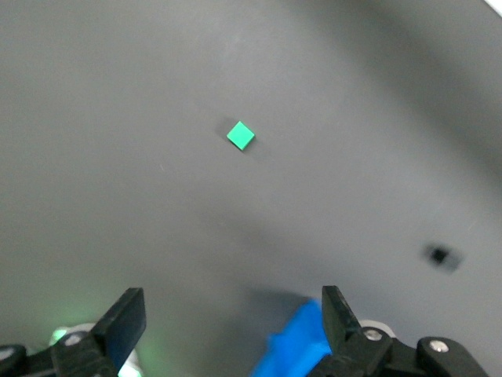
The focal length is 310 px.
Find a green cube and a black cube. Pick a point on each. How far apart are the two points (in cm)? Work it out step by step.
Green cube: at (241, 135), depth ≈ 55.8 cm
Black cube: at (441, 254), depth ≈ 61.8 cm
Gap in the image plane ≈ 47.1 cm
Depth gap = 61.8 - 55.8 = 6.0 cm
Total distance = √(gap in the image plane² + depth gap²) = √(47.1² + 6.0²) = 47.5 cm
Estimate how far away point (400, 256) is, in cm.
62.0
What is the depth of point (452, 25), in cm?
52.0
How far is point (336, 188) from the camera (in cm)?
58.6
